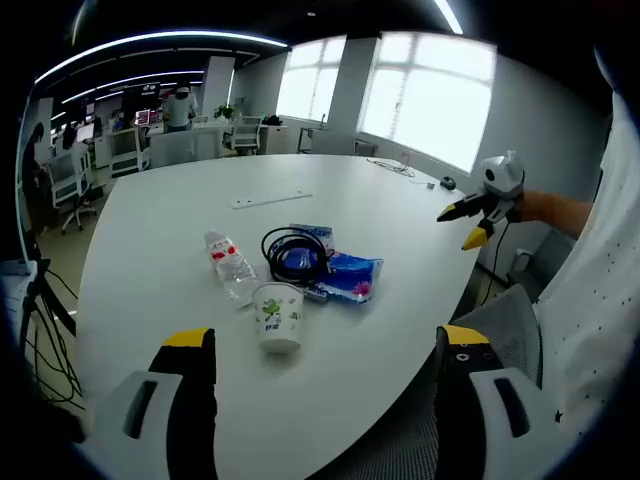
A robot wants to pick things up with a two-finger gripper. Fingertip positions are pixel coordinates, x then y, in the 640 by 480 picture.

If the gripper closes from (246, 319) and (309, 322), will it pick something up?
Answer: Yes

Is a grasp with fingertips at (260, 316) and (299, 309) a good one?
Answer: No

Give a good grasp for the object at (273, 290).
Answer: [[246, 319], [310, 319]]

